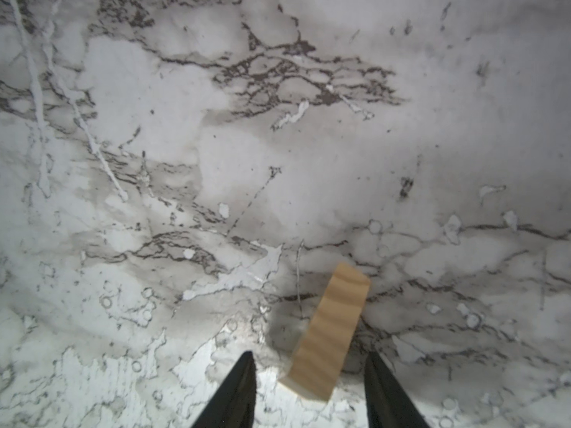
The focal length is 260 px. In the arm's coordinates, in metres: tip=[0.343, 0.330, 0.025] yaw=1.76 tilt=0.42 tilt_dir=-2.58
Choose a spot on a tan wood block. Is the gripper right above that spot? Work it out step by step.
Tan wood block: at (329, 334)
Going straight down, the gripper lands at: (313, 351)
Error right in the image ~ 0.007 m
Error up in the image ~ 0.017 m
Image right, in the arm's axes = (cos(yaw), sin(yaw)) = (cos(1.76), sin(1.76)) = (-0.188, 0.982)
Image up, in the arm's axes = (-sin(yaw), cos(yaw)) = (-0.982, -0.188)
Move = error right * image right + error up * image up = 0.007 * (-0.188, 0.982) + 0.017 * (-0.982, -0.188) = (-0.018, 0.004) m
Goal = tip + move = (0.343, 0.330) + (-0.018, 0.004) = (0.325, 0.334) m
Length of the move = sqrt((-0.018)**2 + 0.004**2) = 0.018 m
Lined up (within 0.02 m)? 0.018 < 0.02, so yes
